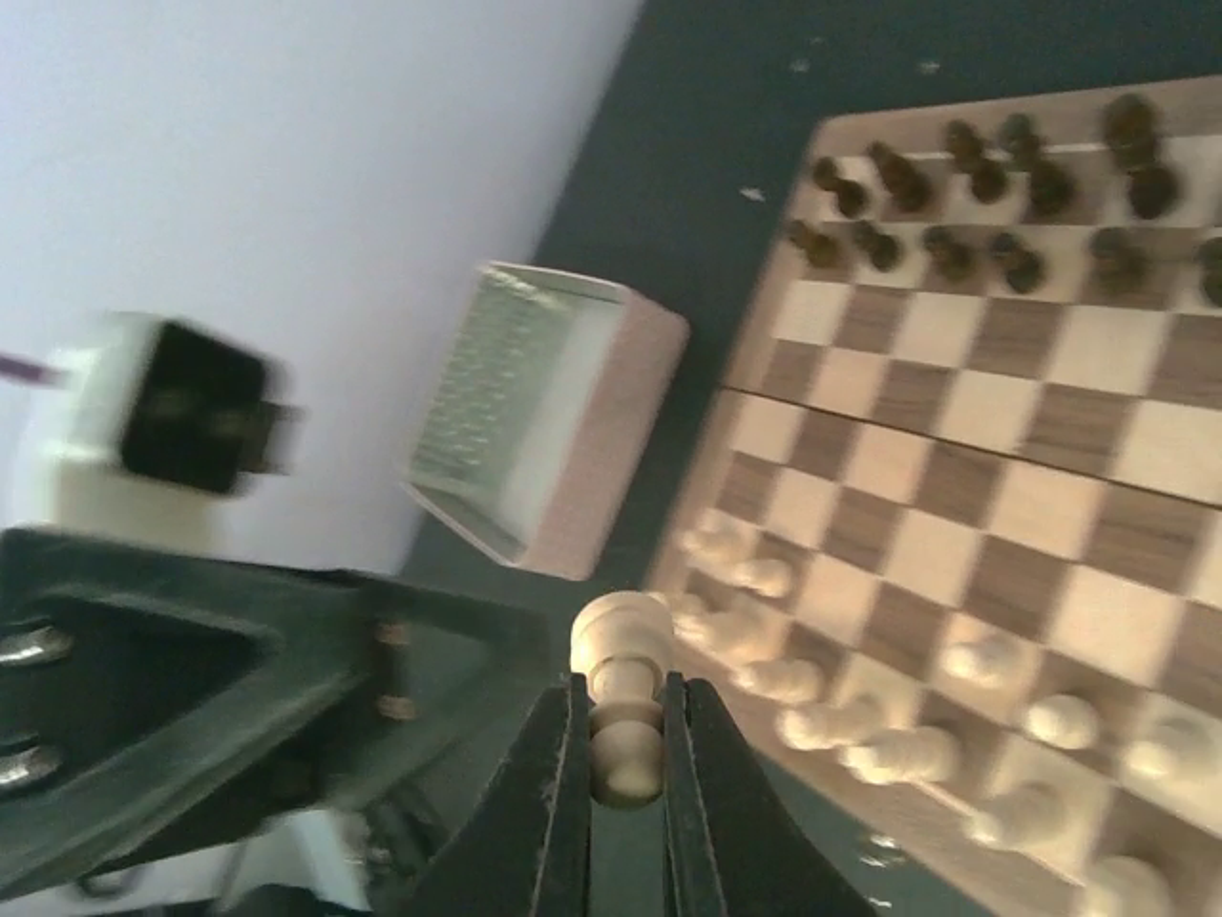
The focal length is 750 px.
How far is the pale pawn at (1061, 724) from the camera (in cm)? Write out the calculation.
Real span ≈ 1.6 cm
Opposite edges: (1061, 694), (1061, 747)
Apparent span = 747 - 694 = 53 px
Distance from the camera = focal length × real span / apparent span = 750 × 1.6 / 53 = 22.6 cm
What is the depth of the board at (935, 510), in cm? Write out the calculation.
Real span ≈ 30.3 cm
Opposite edges: (935, 109), (935, 870)
Apparent span = 870 - 109 = 761 px
Distance from the camera = focal length × real span / apparent span = 750 × 30.3 / 761 = 29.9 cm
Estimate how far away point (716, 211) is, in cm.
44.3
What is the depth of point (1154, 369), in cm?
24.0
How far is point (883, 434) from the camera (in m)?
0.303
